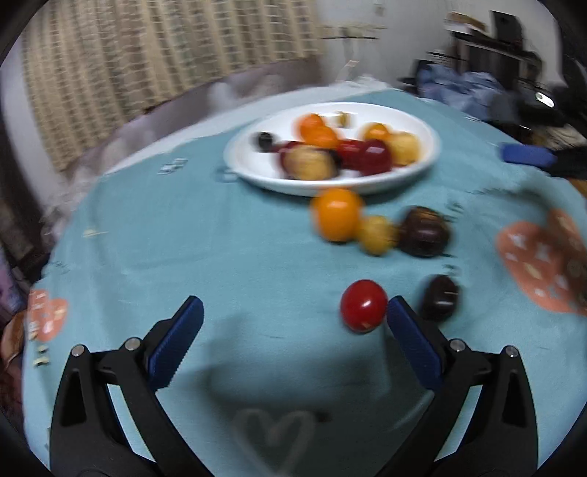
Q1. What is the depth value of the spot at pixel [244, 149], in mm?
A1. ~279 mm

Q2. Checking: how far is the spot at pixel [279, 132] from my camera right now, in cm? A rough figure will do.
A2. ~32 cm

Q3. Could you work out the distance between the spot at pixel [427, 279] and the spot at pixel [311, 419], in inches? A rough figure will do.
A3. ~4 in

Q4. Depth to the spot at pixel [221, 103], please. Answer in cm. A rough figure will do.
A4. ~90 cm

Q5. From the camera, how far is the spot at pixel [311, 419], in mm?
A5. ~88 mm

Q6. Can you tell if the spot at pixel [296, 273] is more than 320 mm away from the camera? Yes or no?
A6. No

